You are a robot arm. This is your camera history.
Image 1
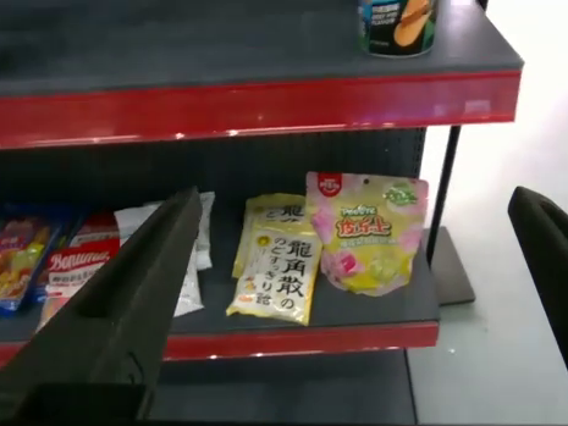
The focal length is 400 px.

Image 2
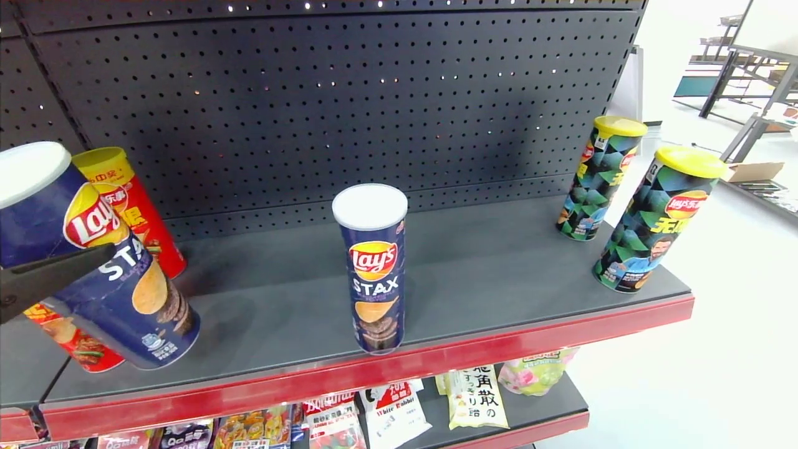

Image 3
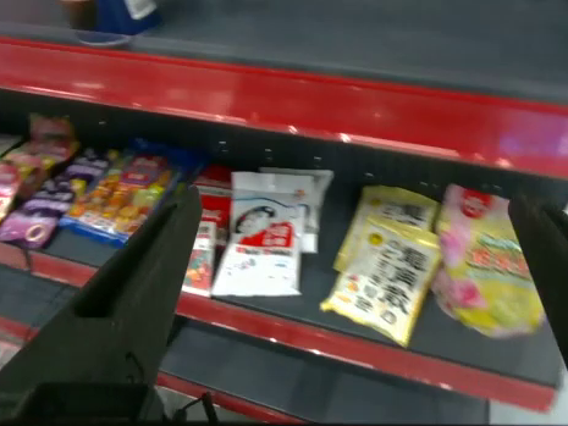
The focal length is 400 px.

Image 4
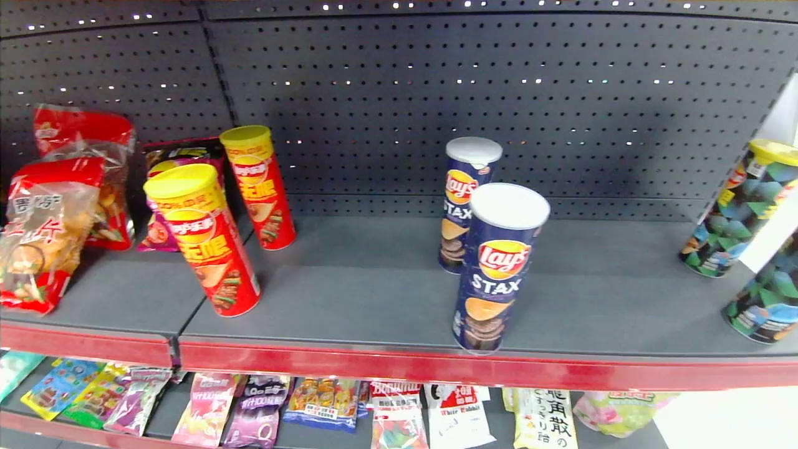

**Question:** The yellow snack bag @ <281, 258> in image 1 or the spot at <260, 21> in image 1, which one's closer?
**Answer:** The spot at <260, 21> in image 1.

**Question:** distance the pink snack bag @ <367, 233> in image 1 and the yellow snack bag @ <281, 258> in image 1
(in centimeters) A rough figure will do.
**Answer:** Approx. 17 cm.

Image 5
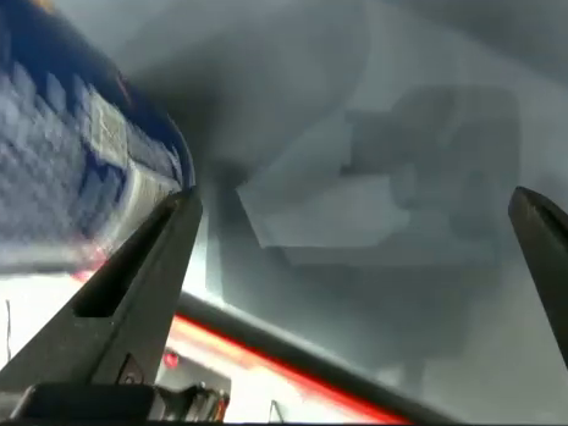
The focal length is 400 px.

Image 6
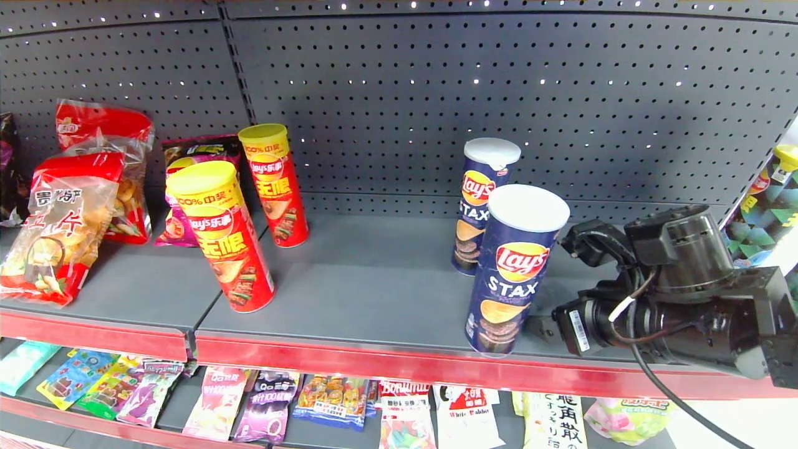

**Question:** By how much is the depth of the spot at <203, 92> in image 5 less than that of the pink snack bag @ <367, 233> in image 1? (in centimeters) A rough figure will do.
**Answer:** 42 cm.

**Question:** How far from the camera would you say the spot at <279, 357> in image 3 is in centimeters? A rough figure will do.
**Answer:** Approx. 96 cm.

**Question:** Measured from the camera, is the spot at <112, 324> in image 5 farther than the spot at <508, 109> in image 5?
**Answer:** No.

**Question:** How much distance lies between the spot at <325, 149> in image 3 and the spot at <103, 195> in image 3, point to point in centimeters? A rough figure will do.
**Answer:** Approx. 42 cm.

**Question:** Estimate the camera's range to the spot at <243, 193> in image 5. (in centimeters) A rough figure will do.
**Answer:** Approx. 15 cm.

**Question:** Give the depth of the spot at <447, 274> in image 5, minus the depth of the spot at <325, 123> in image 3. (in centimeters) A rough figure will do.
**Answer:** -12 cm.

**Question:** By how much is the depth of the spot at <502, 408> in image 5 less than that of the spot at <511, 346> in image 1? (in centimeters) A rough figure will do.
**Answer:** 90 cm.

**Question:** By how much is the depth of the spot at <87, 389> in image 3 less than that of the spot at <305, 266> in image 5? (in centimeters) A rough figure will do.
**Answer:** 7 cm.

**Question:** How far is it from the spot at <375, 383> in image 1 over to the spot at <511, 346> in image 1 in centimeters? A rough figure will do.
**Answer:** Approx. 42 cm.

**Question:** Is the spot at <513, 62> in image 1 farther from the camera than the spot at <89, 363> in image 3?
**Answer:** Yes.

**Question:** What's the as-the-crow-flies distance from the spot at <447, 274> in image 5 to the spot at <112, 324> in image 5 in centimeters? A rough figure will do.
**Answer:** Approx. 11 cm.

